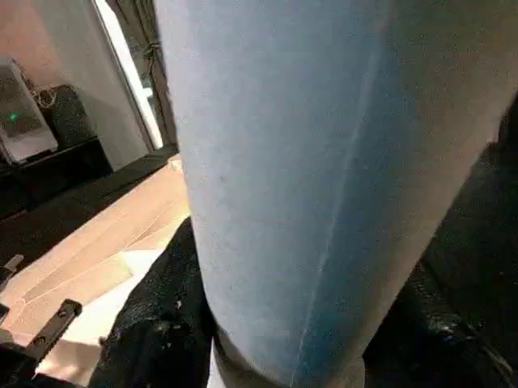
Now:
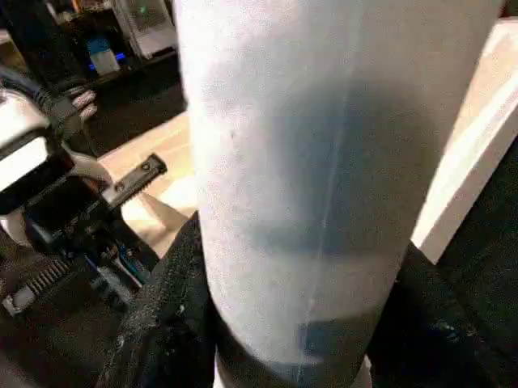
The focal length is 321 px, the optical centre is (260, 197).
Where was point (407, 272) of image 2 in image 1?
on the gripper
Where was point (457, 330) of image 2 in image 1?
on the gripper
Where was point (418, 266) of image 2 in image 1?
on the gripper
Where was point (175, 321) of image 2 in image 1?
on the gripper
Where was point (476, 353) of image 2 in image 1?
on the gripper
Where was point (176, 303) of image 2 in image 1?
on the gripper
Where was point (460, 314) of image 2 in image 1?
on the gripper
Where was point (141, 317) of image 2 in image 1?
on the gripper
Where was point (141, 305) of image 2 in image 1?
on the gripper
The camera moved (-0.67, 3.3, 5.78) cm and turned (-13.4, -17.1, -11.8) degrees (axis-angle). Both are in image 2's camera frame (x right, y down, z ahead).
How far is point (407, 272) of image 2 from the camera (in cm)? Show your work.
Match in image 1: it moves with the camera, so can't triangulate
Estimated depth ≈ 7.5 cm
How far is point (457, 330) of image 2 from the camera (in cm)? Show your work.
Match in image 1: it moves with the camera, so can't triangulate
Estimated depth ≈ 6.1 cm
